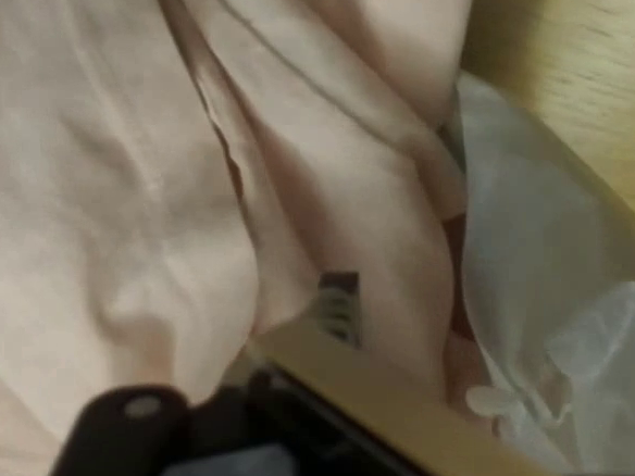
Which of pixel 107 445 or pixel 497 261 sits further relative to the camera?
pixel 497 261

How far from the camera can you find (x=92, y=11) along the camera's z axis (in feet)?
0.629

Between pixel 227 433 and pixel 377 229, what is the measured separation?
9.1 cm

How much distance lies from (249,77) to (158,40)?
0.023 m

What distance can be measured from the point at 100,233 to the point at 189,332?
31 mm

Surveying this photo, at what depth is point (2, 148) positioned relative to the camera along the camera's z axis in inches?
7.62

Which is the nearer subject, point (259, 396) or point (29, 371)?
point (259, 396)

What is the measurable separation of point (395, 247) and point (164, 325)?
0.192ft

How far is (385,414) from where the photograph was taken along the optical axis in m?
0.098

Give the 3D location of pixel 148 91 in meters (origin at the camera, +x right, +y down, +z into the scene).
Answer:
(-0.039, -0.035, 0.194)

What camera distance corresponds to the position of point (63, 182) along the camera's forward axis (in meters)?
0.195

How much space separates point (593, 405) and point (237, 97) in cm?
11.1

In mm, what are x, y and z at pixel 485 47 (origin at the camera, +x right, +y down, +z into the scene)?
(48, -55, 223)

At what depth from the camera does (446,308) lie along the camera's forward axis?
0.642 ft

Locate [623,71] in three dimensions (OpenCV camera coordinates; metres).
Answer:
(0.090, -0.049, 0.224)

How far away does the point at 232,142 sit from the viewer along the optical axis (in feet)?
0.639

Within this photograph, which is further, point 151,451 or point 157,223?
point 157,223

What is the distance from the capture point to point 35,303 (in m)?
0.199

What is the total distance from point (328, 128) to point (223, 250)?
1.52 inches

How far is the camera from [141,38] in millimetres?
193

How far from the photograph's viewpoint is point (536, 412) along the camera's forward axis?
0.176 metres
